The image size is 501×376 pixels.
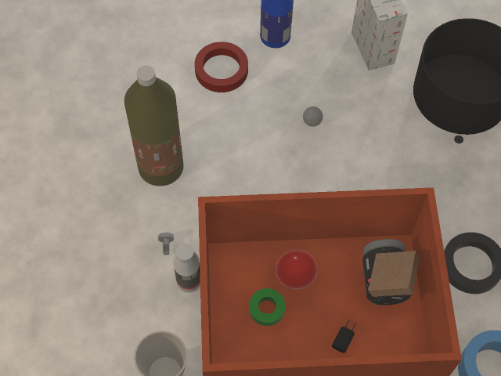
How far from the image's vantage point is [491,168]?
1.729 meters

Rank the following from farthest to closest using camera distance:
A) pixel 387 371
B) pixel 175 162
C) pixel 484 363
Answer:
1. pixel 175 162
2. pixel 484 363
3. pixel 387 371

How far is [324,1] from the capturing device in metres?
1.916

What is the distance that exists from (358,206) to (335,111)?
0.307 metres

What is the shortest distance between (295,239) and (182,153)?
0.876 ft

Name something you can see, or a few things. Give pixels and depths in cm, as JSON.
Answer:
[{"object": "bottle", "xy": [154, 128], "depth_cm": 151.8}]

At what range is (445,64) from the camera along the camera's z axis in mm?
1837

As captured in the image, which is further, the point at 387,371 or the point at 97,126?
the point at 97,126

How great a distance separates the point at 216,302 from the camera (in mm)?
1594

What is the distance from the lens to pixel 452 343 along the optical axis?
1390 millimetres

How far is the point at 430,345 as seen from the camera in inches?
60.62

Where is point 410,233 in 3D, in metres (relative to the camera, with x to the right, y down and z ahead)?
(0.297, 0.085, 1.655)

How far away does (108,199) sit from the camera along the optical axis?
1691 mm

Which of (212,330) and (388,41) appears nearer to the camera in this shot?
(212,330)

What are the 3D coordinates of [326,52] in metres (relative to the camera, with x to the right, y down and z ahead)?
(0.157, -0.280, 1.853)

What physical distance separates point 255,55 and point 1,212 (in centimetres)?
60.1

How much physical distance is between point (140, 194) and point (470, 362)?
672 millimetres

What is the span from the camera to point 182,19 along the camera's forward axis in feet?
6.196
